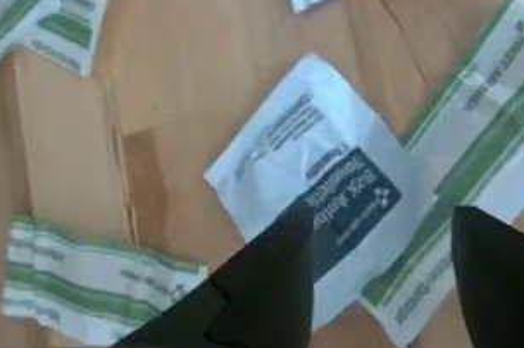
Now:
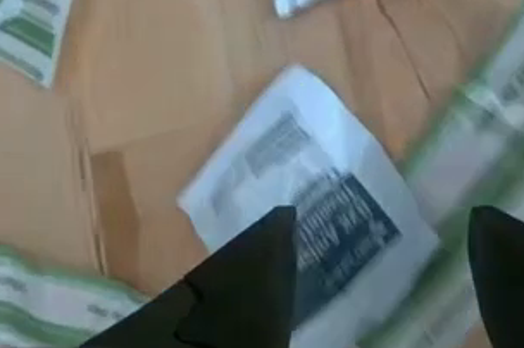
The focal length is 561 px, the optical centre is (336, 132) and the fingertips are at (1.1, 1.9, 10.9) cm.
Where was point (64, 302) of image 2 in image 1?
[99, 268]
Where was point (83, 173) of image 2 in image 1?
[116, 152]
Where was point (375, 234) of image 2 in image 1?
[379, 197]
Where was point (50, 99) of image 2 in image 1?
[87, 86]
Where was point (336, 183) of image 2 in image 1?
[346, 155]
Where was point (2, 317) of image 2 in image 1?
[41, 285]
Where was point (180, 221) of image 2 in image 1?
[205, 192]
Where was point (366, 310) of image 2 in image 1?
[370, 263]
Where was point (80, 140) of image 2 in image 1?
[113, 123]
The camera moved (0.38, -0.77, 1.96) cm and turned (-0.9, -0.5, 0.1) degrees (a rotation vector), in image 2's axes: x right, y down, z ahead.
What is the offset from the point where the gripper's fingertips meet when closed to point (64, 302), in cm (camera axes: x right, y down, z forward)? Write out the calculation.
Match in image 1: (99, 268)
Lens distortion: small
Corrected for the turn = (99, 268) rotated by (0.9, 0.5, -0.1) degrees = (106, 259)
Parallax in y = 259 - 302 = -43 px
Pixels from centre = 259 - 132 = 127 px
Depth = (focal length × move down - pixels from centre × move ahead) / parallax = (561 × (-0.77) - 127 × 1.96) / (-43) = (-431.97 - 248.92) / (-43) = -680.89 / (-43) = 15.8 cm
Right of the camera = (x - centre x) × depth / focal length = (64 - 336) × 15.8 / 561 = -7.7 cm
Down from the camera = (y - centre y) × depth / focal length = (302 - 132) × 15.8 / 561 = 4.8 cm
Offset = (right, down, depth) - fingertips = (-7.7, 4.8, 15.8) - (1.1, 1.9, 10.9) = (-8.8, 2.9, 4.9) cm
Would closing now pinch that exact spot? no
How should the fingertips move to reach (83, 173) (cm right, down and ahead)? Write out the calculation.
Match in image 1: (116, 152)
Lens distortion: small
Corrected for the turn = (116, 152) rotated by (0.9, 0.5, -0.1) degrees = (122, 144)
Parallax in x = 122 - 83 = 39 px
Pixels from centre = 122 - 336 = -214 px
Depth = (focal length × move right - pixels from centre × move ahead) / parallax = (561 × 0.38 - (-214) × 1.96) / 39 = (213.18 - (-419.44)) / 39 = 632.62 / 39 = 16.2 cm
Right of the camera = (x - centre x) × depth / focal length = (83 - 336) × 16.2 / 561 = -7.3 cm
Down from the camera = (y - centre y) × depth / focal length = (173 - 132) × 16.2 / 561 = 1.2 cm
Offset = (right, down, depth) - fingertips = (-7.3, 1.2, 16.2) - (1.1, 1.9, 10.9) = (-8.4, -0.7, 5.3) cm
Would closing now pinch that exact spot? no
